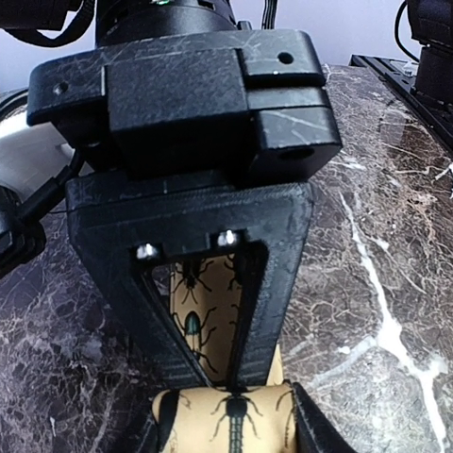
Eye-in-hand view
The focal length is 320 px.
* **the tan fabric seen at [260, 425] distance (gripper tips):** 26 mm
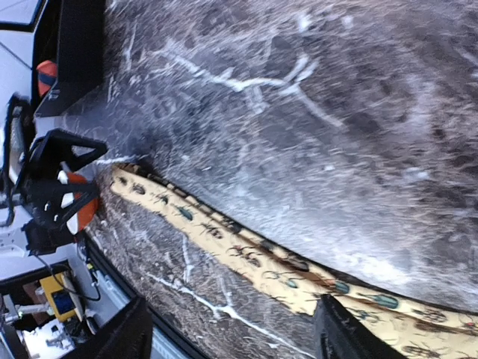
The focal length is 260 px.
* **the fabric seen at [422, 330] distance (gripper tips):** 138 mm
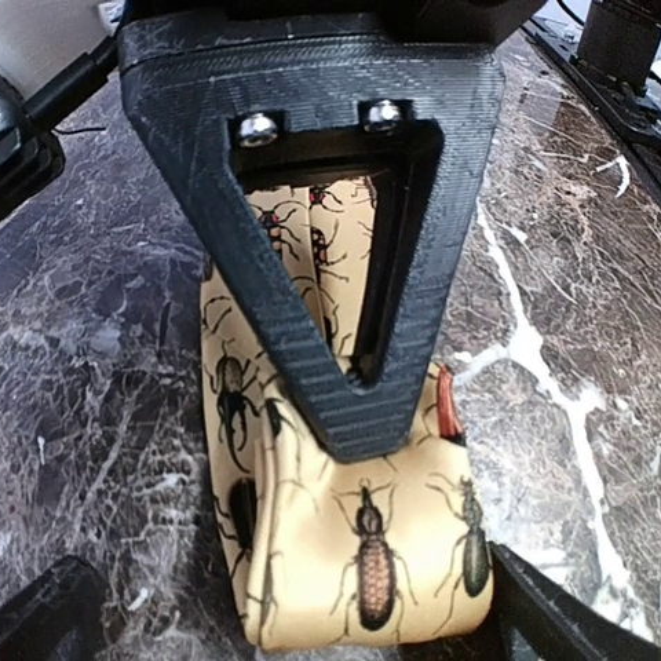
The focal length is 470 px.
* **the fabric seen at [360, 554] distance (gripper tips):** 25 mm
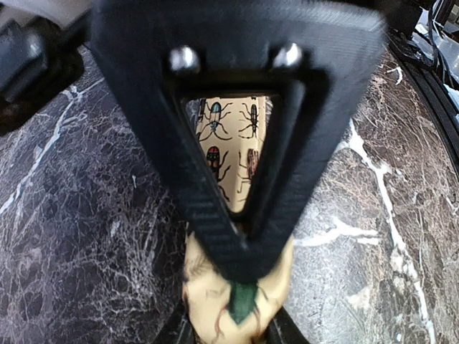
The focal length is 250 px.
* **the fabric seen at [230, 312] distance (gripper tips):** 28 mm
